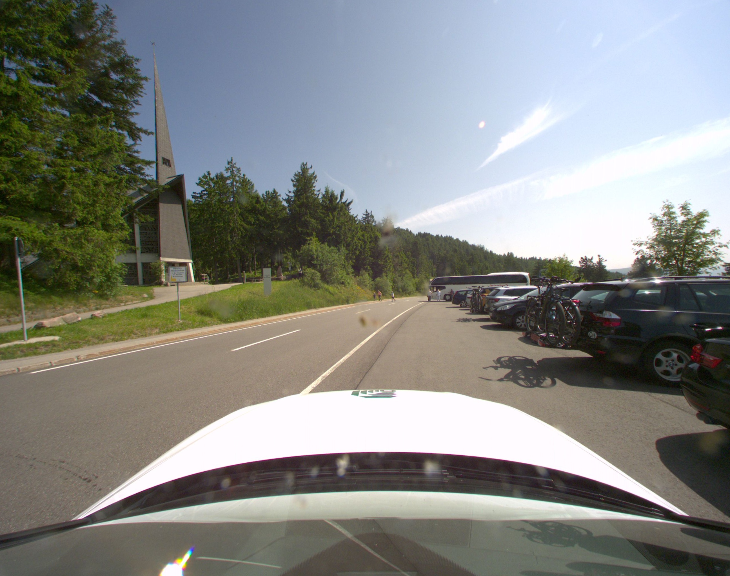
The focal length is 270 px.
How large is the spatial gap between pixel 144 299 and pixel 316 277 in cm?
1627

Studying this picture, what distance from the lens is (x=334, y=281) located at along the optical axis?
4093 cm

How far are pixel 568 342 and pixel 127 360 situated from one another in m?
9.95

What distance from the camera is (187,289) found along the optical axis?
2698 centimetres

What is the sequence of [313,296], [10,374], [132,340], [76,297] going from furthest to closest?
[313,296] > [76,297] > [132,340] > [10,374]

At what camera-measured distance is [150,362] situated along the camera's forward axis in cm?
656

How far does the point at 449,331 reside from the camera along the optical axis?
9509 millimetres

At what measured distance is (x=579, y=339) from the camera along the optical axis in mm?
4666

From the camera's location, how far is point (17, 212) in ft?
41.7

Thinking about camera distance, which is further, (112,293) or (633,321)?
(112,293)

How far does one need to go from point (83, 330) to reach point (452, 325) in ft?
45.8

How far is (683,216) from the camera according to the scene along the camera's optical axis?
948 cm

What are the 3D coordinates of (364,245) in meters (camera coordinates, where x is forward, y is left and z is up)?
(64.60, 1.35, 9.54)

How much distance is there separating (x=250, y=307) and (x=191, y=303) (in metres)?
3.40

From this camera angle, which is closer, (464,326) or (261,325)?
(464,326)

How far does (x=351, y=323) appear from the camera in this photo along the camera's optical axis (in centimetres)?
1298

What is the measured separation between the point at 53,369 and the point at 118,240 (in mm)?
13932

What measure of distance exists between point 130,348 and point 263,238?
47491 mm

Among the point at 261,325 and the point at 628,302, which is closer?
the point at 628,302

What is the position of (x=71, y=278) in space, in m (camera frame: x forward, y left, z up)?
(14.71, 16.07, 0.42)

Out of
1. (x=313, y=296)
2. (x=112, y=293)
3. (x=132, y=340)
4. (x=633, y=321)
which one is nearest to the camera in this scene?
(x=633, y=321)

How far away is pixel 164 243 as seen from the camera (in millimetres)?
31640

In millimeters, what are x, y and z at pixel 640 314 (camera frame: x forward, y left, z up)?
(4263, -4210, -434)
